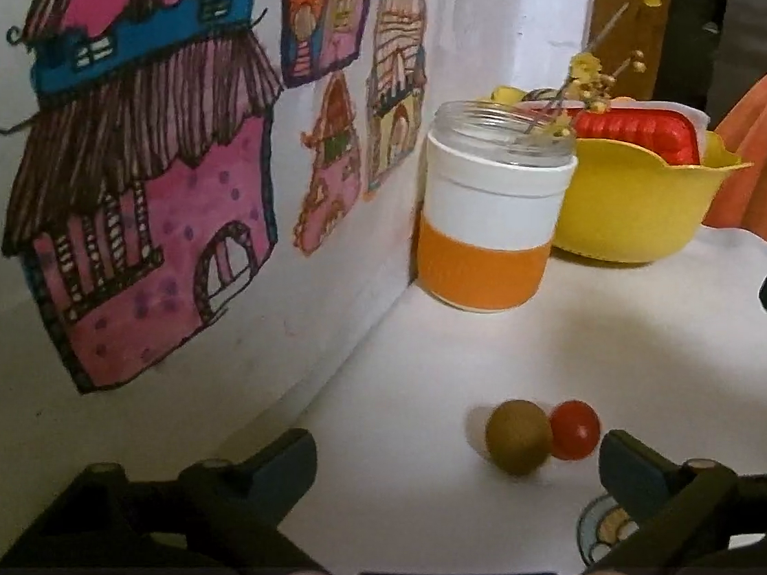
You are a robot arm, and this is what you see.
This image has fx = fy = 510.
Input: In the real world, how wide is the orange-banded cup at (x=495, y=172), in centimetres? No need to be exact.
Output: 7 cm
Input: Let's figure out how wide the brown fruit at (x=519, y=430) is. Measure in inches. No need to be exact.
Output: 1 in
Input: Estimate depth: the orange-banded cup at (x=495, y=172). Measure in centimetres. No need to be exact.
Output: 25 cm
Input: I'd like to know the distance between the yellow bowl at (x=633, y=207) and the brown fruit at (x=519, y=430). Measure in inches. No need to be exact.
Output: 8 in
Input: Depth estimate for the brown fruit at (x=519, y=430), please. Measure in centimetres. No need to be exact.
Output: 19 cm
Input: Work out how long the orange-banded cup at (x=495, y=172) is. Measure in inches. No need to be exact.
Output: 5 in
